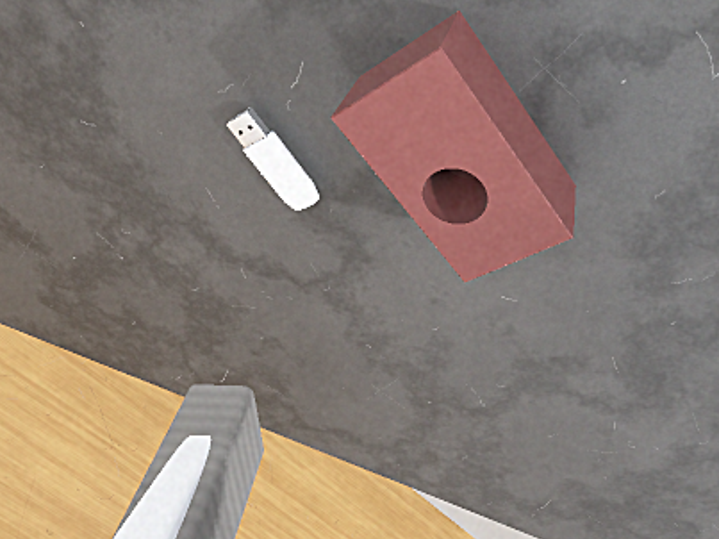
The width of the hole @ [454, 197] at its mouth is 0.023 m.
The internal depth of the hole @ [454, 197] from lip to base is 0.030 m.
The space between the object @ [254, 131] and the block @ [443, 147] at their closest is 0.044 m.
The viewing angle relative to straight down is 44 deg.
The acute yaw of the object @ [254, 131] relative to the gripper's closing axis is 58 deg.
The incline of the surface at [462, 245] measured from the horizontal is 0 deg.
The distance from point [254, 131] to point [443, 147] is 0.087 m.
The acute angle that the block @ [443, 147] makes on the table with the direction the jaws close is 54 deg.
